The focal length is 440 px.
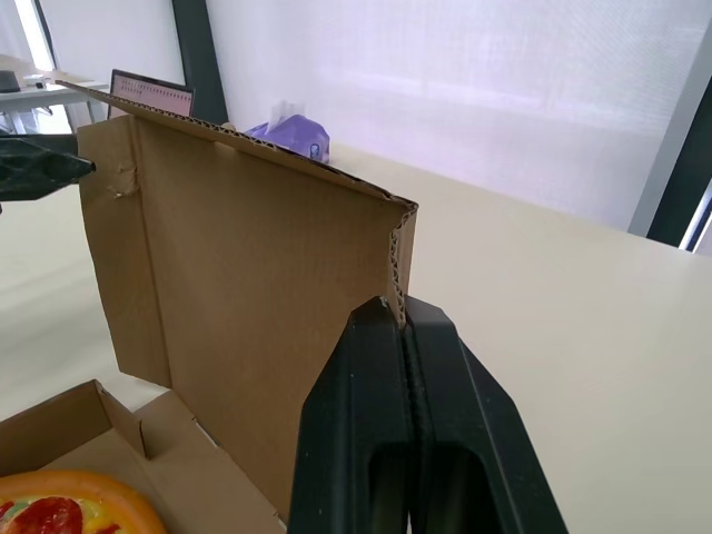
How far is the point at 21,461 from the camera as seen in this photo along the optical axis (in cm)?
24.0

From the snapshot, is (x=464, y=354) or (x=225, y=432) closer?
(x=464, y=354)

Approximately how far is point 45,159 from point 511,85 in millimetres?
686

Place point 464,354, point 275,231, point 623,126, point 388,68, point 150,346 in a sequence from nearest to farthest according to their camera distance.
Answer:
point 464,354, point 275,231, point 150,346, point 623,126, point 388,68

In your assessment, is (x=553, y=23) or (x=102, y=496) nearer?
(x=102, y=496)

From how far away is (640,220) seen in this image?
2.153ft

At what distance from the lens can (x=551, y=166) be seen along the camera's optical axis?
2.378 ft

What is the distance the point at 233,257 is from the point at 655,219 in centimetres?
68.1

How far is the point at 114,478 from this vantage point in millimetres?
230

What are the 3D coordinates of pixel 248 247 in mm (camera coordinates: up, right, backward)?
(8, -40, -164)

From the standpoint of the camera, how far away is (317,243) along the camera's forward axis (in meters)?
0.132

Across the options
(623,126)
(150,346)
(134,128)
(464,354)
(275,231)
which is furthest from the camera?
(623,126)

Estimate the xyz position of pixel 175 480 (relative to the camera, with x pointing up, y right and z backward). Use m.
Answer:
(-0.119, -0.101, -0.244)

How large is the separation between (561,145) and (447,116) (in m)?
0.214

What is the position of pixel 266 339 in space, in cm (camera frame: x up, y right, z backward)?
(-2.8, -3.5, -17.4)

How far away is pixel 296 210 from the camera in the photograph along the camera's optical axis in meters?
0.136

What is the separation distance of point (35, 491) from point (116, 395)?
0.081m

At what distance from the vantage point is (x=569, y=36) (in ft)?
2.040

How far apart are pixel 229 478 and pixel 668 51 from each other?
683mm

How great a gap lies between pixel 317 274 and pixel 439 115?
0.767 meters

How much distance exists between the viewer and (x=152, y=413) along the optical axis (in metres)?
0.278

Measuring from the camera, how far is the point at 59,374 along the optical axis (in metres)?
0.314
